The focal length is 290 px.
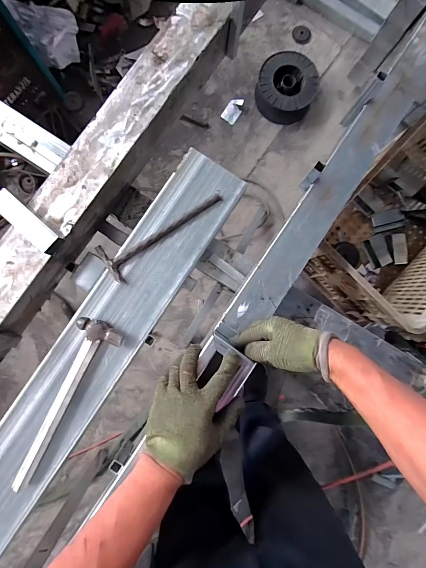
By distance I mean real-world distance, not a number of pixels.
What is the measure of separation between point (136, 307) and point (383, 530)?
159.7 centimetres

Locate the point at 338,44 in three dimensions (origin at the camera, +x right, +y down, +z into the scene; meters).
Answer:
(0.563, -1.073, 1.318)

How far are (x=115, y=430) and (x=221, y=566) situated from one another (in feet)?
2.737

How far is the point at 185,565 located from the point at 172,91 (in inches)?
34.93

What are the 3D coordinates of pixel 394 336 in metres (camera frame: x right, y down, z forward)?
(0.550, 0.158, 0.890)

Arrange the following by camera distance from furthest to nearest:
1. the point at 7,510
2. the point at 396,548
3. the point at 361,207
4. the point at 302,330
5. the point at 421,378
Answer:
the point at 396,548
the point at 361,207
the point at 421,378
the point at 7,510
the point at 302,330

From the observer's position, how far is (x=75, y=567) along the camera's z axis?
0.957ft

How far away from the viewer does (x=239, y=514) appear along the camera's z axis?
1.238m

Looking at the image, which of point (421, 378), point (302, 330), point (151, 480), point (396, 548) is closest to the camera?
point (151, 480)

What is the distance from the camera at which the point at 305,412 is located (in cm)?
95.3

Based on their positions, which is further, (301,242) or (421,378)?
(421,378)

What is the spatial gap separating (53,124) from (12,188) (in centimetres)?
33.8

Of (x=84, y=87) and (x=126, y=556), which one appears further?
(x=84, y=87)

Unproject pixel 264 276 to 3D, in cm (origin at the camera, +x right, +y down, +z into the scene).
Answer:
(10.0, -1.5, 57.5)

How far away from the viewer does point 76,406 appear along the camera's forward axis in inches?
22.91

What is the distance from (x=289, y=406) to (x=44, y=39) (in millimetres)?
1787

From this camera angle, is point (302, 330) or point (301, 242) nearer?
point (302, 330)

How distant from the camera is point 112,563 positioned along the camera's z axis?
0.302 metres

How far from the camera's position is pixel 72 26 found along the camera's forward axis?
1.075 metres

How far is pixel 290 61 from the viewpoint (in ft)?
4.011

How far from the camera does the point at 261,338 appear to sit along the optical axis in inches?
18.57

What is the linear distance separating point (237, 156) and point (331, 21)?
76.2 cm

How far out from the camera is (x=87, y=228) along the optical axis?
1.993ft
